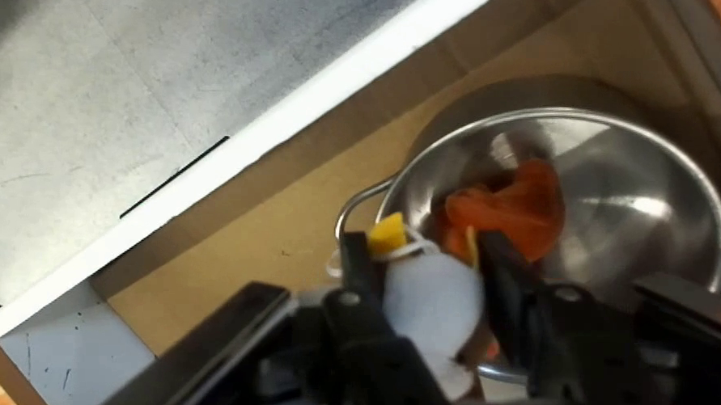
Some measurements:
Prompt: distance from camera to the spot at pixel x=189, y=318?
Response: It's about 34.6 cm away.

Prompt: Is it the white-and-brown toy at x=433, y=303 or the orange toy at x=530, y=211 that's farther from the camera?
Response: The orange toy is farther.

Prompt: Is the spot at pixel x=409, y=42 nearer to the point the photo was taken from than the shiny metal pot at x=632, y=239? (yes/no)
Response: yes

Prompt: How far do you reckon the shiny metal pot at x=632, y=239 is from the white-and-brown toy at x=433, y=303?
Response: About 10.8 cm, straight-line.

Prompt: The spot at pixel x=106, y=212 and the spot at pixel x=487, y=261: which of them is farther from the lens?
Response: The spot at pixel x=106, y=212 sits farther back.

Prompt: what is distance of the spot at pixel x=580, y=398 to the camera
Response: About 9.5 cm.

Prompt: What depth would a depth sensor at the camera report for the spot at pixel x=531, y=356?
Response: 14.1 cm.

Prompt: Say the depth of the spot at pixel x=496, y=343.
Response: 17.6 cm or so.

